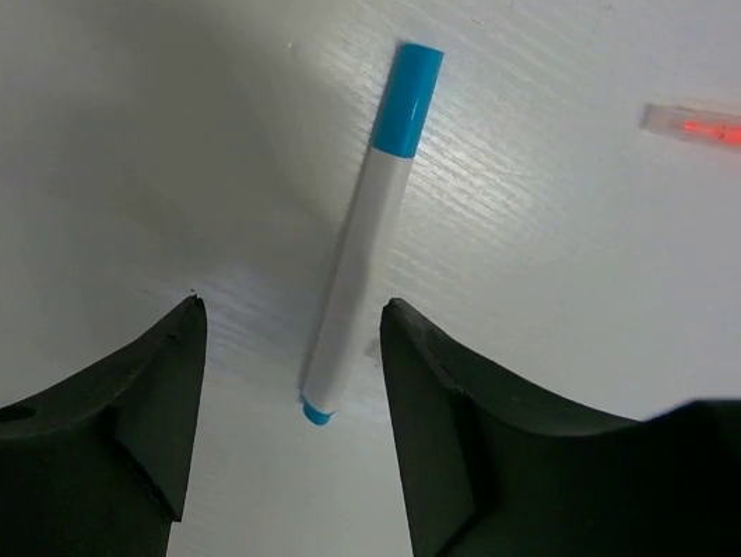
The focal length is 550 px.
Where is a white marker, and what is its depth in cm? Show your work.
Position in the image: (358, 255)
Edge pixels: (311, 420), (422, 45)
Span in the image = √((422 - 311)² + (420 - 45)²) = 391 px
Physical span ≈ 12.6 cm
Distance = focal length · physical span / span in the image = 550 · 12.6 / 391 = 17.7 cm
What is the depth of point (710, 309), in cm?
18.7
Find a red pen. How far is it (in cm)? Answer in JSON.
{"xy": [694, 126], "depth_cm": 16.6}
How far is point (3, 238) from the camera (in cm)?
16.3
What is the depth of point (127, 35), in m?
0.149
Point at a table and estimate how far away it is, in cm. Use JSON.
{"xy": [56, 95], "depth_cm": 15.2}
